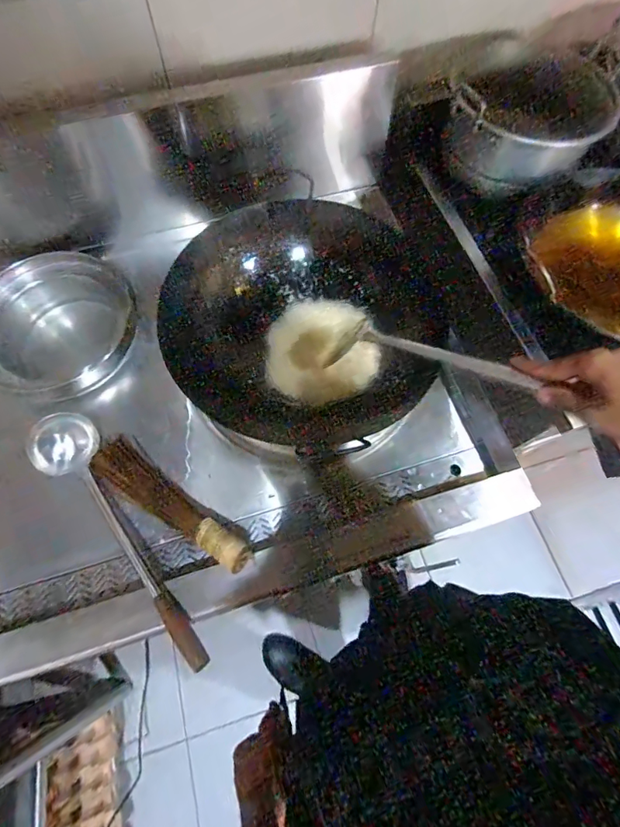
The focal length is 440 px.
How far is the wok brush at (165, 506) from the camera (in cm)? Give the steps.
Opposite edges: (99, 446), (251, 559)
Physical size across the view ≈ 31.3 cm
Apparent size = √((251 - 99)² + (559 - 446)²) = 189 px
Depth = focal length · physical size / apparent size = 440 · 31.3 / 189 = 72.9 cm
